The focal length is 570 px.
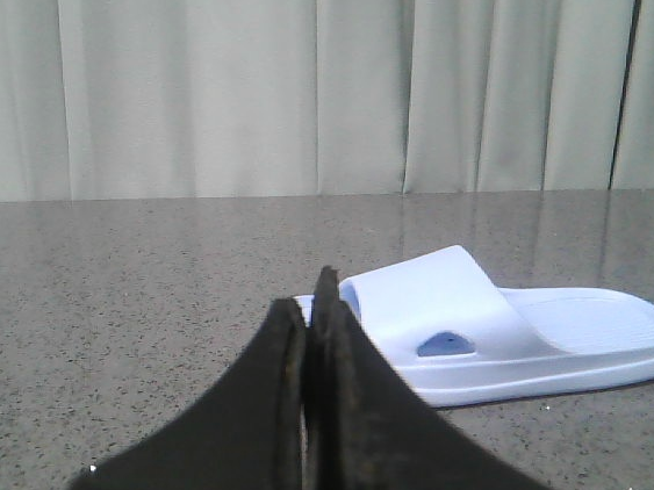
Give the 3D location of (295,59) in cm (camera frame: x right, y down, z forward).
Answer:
(-3.9, -23.0, 69.4)

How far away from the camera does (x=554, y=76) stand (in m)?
0.75

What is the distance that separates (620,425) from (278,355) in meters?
0.26

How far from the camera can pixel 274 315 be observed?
116mm

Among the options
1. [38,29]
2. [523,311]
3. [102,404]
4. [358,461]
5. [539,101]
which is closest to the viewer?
[358,461]

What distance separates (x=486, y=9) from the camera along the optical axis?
706 millimetres

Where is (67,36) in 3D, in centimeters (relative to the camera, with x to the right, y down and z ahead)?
(-30.3, -24.4, 65.3)

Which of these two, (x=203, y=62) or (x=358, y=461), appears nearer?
(x=358, y=461)

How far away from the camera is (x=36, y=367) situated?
346 mm

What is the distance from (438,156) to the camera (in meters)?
0.76

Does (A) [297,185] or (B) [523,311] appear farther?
(A) [297,185]

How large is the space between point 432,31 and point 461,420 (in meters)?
0.54

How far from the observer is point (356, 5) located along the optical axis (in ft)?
2.24

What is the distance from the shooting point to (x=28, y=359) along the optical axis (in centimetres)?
35.5

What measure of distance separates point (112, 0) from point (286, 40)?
0.21m

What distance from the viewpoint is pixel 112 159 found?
70.9 centimetres

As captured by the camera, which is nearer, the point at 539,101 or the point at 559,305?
the point at 559,305

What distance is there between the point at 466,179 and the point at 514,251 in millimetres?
243

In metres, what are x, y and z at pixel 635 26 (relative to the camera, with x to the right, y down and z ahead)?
(0.403, -0.286, 0.741)

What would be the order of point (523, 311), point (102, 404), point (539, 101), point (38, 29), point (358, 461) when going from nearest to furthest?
point (358, 461) → point (102, 404) → point (523, 311) → point (38, 29) → point (539, 101)

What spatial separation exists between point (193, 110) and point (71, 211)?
19.2 cm

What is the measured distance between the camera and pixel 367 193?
2.512 ft

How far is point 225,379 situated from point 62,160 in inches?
27.66
